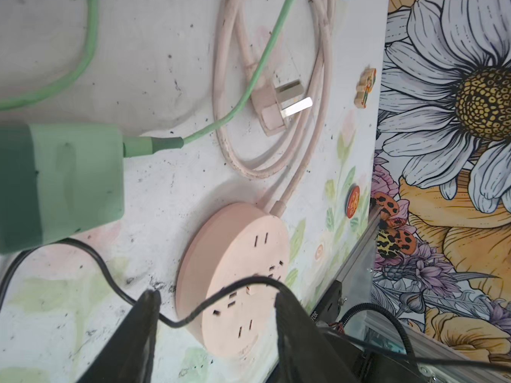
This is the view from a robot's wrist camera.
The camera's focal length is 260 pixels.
<question>If the camera were pointing due north, would the teal cube-shaped two-prong plug be west or east of the socket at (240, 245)?</question>
<answer>west</answer>
<question>Suppose the socket and the teal cube-shaped two-prong plug were shifted, keeping their distances from the camera, so it looked straight through both. Which would be at the back, the socket or the teal cube-shaped two-prong plug?</question>
<answer>the socket</answer>
<question>Camera's view: is rightward or leftward the way to push the teal cube-shaped two-prong plug so it ends up touching the socket?</question>
<answer>rightward</answer>
